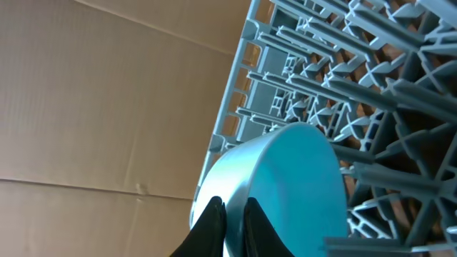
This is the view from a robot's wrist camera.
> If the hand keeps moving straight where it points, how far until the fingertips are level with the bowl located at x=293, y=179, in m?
0.055 meters
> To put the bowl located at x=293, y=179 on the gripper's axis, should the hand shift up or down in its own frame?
down
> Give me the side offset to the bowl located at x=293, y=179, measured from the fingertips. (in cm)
4.3 centimeters to the right
